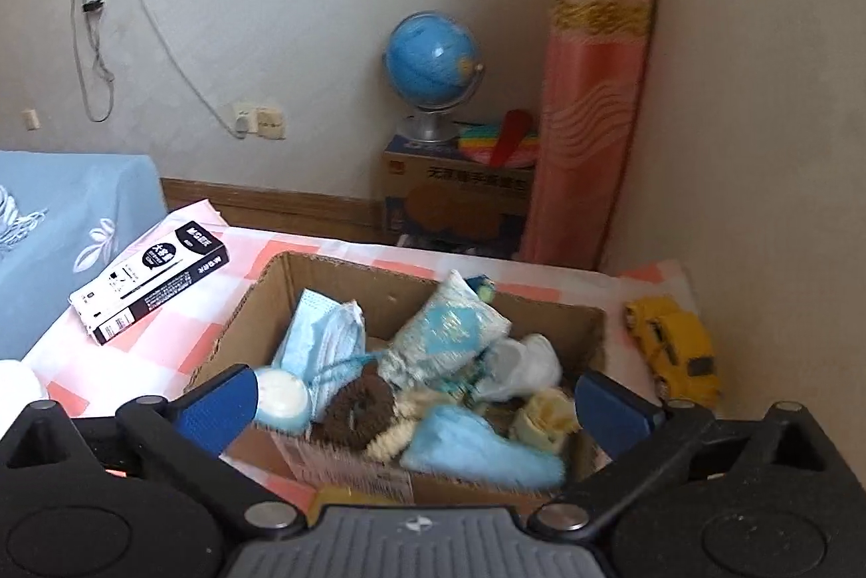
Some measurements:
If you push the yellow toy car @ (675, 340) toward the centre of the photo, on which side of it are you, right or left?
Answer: right
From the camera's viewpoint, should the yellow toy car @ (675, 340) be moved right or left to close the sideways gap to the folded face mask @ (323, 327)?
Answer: left
